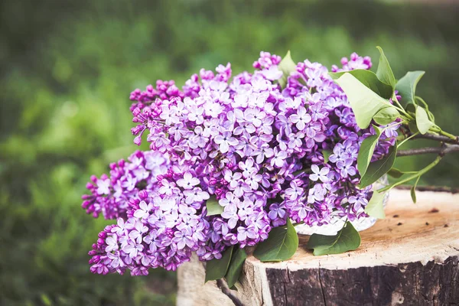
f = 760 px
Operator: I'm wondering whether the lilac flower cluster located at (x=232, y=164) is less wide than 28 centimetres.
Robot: yes
